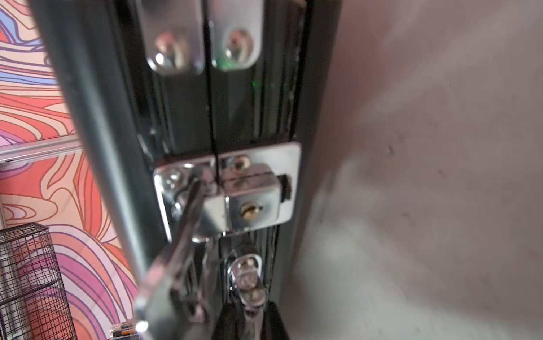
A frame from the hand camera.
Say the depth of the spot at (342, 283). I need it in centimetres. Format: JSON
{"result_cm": 13}
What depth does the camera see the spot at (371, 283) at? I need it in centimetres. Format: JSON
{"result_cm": 11}
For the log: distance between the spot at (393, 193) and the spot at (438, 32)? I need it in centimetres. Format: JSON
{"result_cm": 5}
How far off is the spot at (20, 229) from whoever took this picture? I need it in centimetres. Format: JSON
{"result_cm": 47}
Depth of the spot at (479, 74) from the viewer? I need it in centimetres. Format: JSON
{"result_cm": 7}
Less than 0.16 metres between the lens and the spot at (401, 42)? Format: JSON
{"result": true}
